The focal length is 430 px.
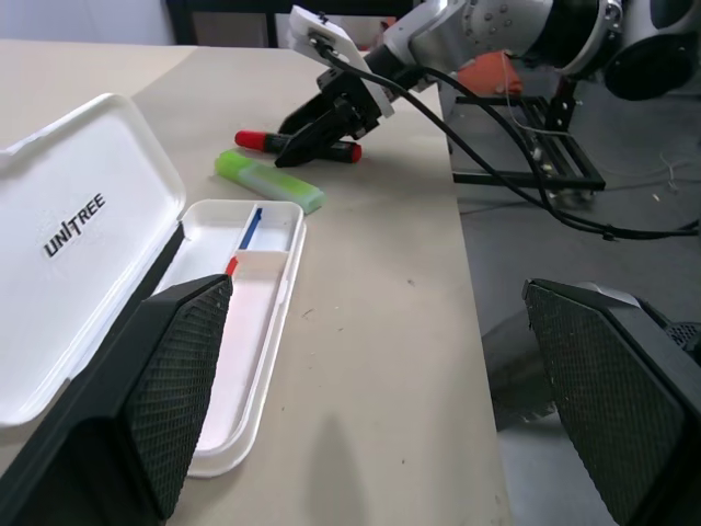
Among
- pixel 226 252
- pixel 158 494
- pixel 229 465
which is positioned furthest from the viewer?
pixel 226 252

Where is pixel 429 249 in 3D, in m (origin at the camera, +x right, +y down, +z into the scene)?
(0.051, -0.010, 0.275)

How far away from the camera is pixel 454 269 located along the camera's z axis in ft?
0.855

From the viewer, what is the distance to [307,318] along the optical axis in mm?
224

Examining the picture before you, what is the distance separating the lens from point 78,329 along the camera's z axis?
0.182 metres

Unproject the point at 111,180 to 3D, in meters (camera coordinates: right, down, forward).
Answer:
(-0.119, -0.043, 0.215)

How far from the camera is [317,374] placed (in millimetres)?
199

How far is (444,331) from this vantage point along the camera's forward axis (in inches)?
8.73

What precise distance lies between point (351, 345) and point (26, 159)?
0.159m

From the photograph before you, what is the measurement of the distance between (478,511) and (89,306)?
180 mm

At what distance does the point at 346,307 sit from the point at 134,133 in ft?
0.500

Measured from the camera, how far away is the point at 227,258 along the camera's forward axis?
0.256 meters

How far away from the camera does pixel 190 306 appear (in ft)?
0.254

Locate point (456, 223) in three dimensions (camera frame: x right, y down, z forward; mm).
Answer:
(74, -29, 300)

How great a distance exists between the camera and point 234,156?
334mm

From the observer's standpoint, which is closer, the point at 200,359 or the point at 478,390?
the point at 200,359

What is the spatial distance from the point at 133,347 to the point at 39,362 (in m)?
0.133

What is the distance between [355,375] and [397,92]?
21.5 centimetres

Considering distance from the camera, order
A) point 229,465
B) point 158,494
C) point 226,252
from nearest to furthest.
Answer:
1. point 158,494
2. point 229,465
3. point 226,252

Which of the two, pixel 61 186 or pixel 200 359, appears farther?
pixel 61 186

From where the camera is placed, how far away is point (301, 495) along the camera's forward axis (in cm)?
16.0

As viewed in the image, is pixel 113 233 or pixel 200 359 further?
pixel 113 233

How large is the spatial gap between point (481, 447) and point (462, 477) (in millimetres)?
15
